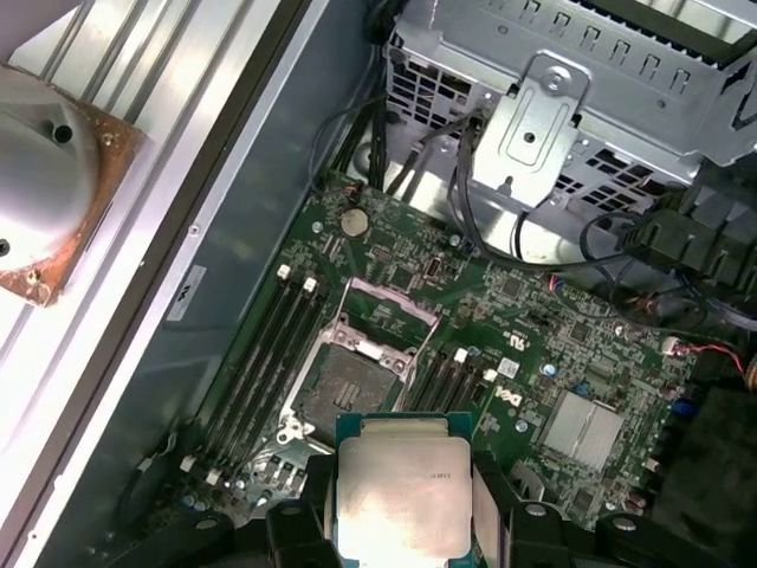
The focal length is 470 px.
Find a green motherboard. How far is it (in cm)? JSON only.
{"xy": [569, 393], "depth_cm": 32.6}
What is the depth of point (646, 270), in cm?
32.9
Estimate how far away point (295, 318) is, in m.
0.336
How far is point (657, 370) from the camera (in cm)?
33.4
